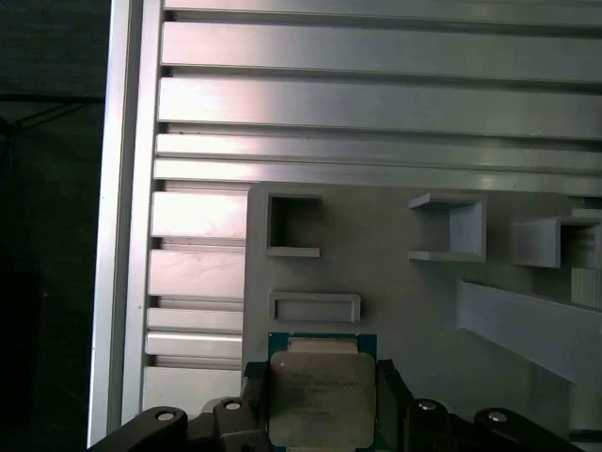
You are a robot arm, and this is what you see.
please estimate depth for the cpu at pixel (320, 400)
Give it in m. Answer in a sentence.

Seen from the camera, the cpu at pixel (320, 400) lies at a depth of 0.149 meters.

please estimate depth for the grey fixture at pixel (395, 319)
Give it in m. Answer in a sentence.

Seen from the camera, the grey fixture at pixel (395, 319) lies at a depth of 0.246 meters.

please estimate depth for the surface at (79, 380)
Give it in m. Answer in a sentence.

Seen from the camera, the surface at (79, 380) lies at a depth of 1.083 meters.

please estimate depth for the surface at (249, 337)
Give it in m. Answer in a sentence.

Seen from the camera, the surface at (249, 337) lies at a depth of 0.246 meters.

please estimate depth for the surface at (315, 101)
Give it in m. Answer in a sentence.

Seen from the camera, the surface at (315, 101) lies at a depth of 0.258 meters.

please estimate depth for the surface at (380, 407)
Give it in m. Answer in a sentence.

Seen from the camera, the surface at (380, 407) lies at a depth of 0.142 meters.

